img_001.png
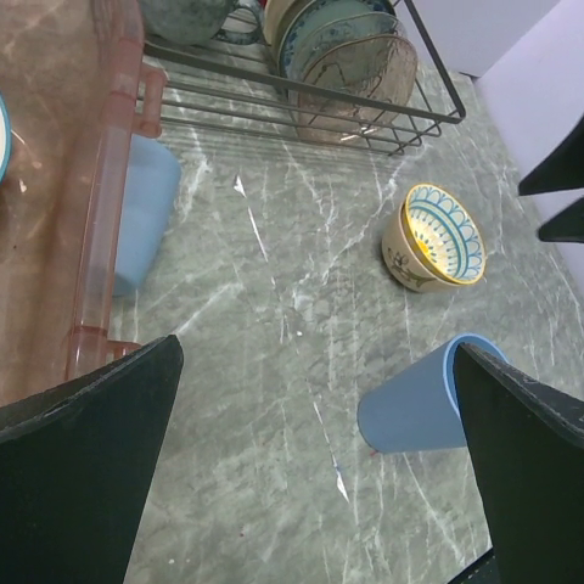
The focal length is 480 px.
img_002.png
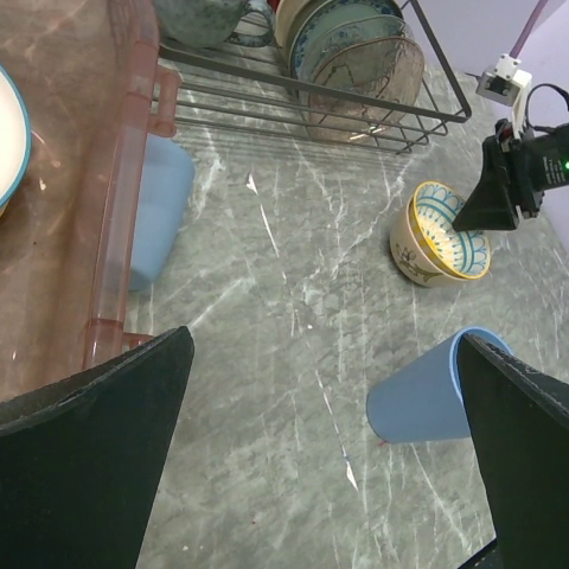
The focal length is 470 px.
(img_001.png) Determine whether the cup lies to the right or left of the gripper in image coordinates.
left
